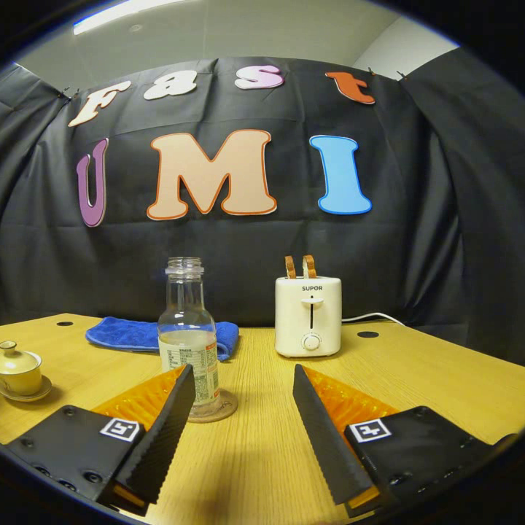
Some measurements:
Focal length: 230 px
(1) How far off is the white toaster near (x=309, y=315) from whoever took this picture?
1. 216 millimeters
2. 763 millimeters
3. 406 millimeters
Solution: 3
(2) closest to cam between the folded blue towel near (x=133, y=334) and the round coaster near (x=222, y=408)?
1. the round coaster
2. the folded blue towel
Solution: 1
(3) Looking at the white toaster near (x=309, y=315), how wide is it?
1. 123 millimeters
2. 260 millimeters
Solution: 1
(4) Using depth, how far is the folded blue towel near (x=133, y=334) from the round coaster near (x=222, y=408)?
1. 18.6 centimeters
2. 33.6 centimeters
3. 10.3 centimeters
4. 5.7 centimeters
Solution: 2
